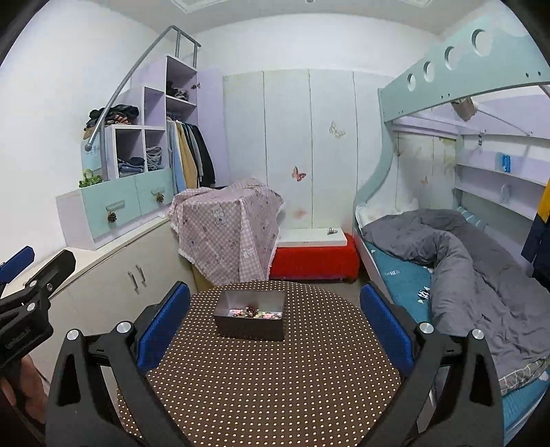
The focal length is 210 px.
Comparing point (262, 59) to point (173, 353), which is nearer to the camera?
point (173, 353)

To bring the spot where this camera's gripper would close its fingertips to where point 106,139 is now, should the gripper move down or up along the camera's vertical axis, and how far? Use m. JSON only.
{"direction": "up", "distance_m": 0.475}

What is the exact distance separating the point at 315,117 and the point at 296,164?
447mm

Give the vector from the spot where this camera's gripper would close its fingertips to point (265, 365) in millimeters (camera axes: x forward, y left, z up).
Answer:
(205, 17, -226)

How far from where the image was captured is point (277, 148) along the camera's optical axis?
68.58 inches

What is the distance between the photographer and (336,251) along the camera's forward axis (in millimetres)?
1586

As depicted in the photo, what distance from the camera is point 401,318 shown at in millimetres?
73

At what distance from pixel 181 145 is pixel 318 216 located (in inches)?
50.68

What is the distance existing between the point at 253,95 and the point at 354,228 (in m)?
1.48

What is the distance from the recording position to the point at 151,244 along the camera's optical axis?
3.309 ft

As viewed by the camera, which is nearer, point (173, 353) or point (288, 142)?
point (173, 353)

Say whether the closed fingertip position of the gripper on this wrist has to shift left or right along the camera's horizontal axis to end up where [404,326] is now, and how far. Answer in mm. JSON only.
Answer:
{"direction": "right", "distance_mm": 52}

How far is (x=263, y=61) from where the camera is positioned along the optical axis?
4.900 ft

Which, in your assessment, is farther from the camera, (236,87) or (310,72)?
(236,87)

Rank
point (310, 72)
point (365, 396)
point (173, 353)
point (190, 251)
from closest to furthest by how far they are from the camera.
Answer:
point (365, 396) < point (173, 353) < point (190, 251) < point (310, 72)

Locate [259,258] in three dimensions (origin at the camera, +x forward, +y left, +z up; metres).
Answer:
(1.262, 0.089, -0.200)

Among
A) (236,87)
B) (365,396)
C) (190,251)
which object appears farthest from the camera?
(236,87)

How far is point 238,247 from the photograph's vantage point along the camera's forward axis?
123.0 centimetres

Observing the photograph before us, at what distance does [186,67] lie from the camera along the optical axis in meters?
1.32

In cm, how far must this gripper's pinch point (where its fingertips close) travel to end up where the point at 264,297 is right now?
35.9

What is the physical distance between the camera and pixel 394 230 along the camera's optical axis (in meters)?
1.35

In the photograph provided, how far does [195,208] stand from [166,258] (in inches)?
13.75

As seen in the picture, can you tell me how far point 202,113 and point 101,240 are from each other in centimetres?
137.2

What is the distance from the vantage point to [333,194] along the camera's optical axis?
5.905 feet

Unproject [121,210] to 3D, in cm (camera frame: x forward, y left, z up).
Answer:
(89.0, 78.5, 7.2)

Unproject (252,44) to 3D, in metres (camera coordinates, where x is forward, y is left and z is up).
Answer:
(1.440, 0.205, 1.667)

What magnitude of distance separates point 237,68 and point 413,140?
5.660ft
